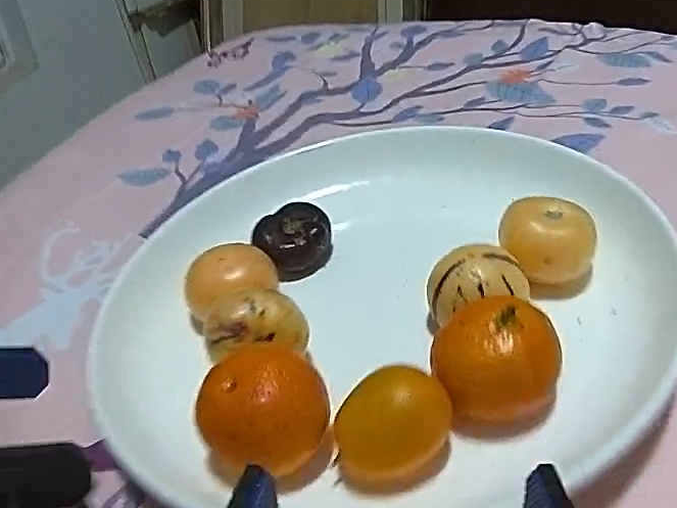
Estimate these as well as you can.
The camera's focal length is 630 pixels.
If the camera focused exactly on the bright orange mandarin at 259,407, would the dark purple fruit at 294,236 be blurred because it lies behind the focus or in front of the focus?
behind the focus

If the lens is focused on the bright orange mandarin at 259,407, should I tell the photographer to turn the focus farther or nearer to sharpen the dark purple fruit at 294,236?
farther

